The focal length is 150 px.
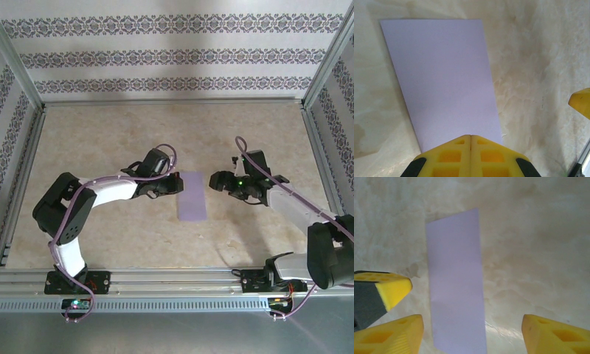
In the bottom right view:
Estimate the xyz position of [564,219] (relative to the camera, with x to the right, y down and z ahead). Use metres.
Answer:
(0.081, -0.042, 0.126)

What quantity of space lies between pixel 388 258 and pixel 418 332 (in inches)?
10.98

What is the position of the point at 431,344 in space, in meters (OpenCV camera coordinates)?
(-0.068, 0.130, 0.241)

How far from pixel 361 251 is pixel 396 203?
21.6 centimetres

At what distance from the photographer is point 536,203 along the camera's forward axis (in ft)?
0.455

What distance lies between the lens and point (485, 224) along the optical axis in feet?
0.565

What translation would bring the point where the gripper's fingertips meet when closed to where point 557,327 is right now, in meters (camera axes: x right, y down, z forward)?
(0.042, -0.005, -0.022)

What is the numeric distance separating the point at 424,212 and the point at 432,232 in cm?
4.0

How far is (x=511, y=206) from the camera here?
152 millimetres

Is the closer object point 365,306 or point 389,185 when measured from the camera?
point 365,306

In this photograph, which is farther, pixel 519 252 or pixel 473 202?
pixel 473 202

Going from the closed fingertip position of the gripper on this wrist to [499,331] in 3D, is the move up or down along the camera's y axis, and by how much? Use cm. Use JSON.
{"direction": "down", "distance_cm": 4.0}

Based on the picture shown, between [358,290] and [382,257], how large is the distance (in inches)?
8.23

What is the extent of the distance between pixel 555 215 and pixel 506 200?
5.3cm

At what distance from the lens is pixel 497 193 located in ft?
0.528

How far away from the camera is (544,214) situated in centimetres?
13.5

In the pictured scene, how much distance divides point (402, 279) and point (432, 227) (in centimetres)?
9.4

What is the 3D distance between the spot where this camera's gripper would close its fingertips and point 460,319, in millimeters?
116

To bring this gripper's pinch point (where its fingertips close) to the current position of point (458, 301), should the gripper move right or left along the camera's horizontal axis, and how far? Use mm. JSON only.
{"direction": "left", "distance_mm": 19}

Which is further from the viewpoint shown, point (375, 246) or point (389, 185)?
point (375, 246)

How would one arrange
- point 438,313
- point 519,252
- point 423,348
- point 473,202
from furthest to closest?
point 423,348
point 438,313
point 473,202
point 519,252

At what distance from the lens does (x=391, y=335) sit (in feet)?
0.215

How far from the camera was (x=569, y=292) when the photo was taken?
126 mm

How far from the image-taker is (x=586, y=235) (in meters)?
0.118

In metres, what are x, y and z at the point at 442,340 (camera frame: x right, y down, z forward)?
(-0.047, 0.114, 0.225)

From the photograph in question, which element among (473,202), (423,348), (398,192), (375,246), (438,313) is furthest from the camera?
(375,246)

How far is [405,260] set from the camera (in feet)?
0.899
